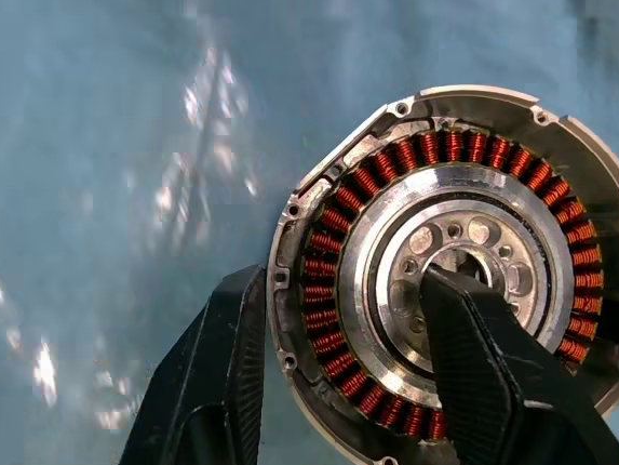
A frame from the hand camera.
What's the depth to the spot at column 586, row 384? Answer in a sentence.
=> The camera is separated from the spot at column 586, row 384 by 4.3 inches.
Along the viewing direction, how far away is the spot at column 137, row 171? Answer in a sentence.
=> The photo places the spot at column 137, row 171 at a depth of 4.5 inches.
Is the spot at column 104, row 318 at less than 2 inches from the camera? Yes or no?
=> No.
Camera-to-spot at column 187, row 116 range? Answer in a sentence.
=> The photo places the spot at column 187, row 116 at a depth of 4.7 inches.
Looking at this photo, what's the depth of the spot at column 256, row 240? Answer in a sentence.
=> In camera coordinates, the spot at column 256, row 240 has a depth of 4.7 inches.
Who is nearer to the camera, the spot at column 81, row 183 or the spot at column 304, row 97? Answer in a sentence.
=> Of the spot at column 81, row 183 and the spot at column 304, row 97, the shallower in depth is the spot at column 81, row 183.
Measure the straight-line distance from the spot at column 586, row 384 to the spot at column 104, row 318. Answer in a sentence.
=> The distance of the spot at column 586, row 384 from the spot at column 104, row 318 is about 4.9 inches.
